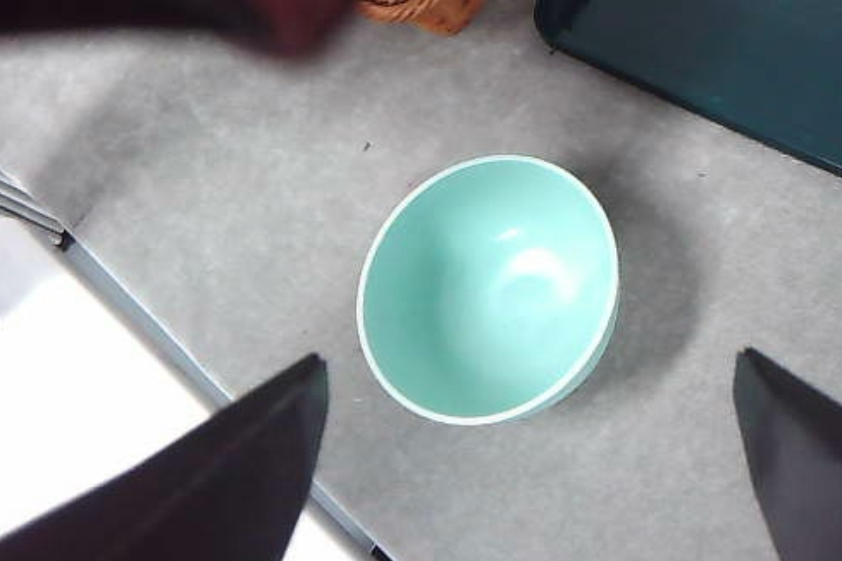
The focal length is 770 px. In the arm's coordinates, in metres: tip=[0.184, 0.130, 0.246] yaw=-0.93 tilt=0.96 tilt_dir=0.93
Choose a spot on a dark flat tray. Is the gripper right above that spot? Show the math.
Dark flat tray: at (818, 21)
Where the gripper would land: (741, 540)
Offset right in the picture ≈ 0.070 m
Offset up in the picture ≈ 0.232 m
Picture right, in the arm's axes = (cos(yaw), sin(yaw)) = (cos(-0.93), sin(-0.93)) = (0.598, -0.802)
Picture up, in the arm's axes = (-sin(yaw), cos(yaw)) = (0.802, 0.598)
Move = offset right × picture right + offset up × picture up = 0.070 × (0.598, -0.802) + 0.232 × (0.802, 0.598) = (0.228, 0.083) m
Goal = tip + move = (0.184, 0.130) + (0.228, 0.083) = (0.412, 0.213) m
Distance to move = √(0.228² + 0.083²) = 0.243 m
Lined up (within 0.02 m)? 0.243 ≥ 0.02, so no
